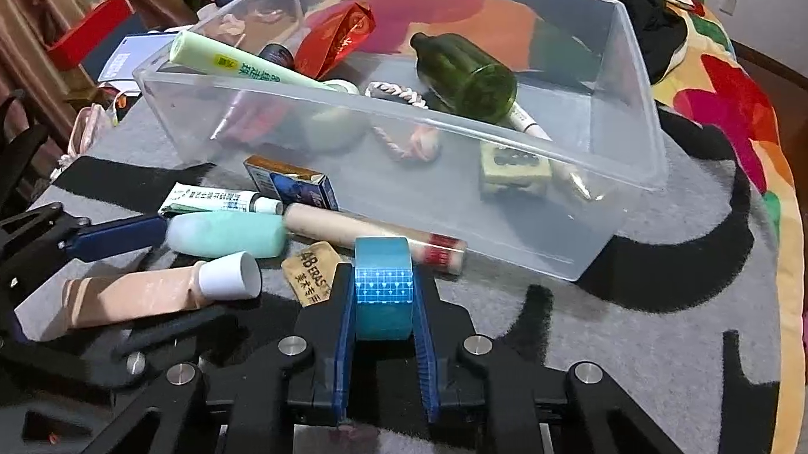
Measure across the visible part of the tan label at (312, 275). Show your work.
Actual span: about 2.3 cm
Opposite edges: (292, 287), (341, 259)
Apparent span = sqrt((341 - 292)^2 + (287 - 259)^2) = 56 px
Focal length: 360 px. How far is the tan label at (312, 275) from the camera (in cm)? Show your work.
Distance = focal length * actual span / apparent span = 360 * 2.3 / 56 = 14.8 cm
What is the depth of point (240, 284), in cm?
14.3
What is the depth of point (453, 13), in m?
0.23
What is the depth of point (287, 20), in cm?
27.4
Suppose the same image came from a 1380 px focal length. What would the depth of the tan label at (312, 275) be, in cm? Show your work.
Distance = focal length * actual span / apparent span = 1380 * 2.3 / 56 = 56.7 cm
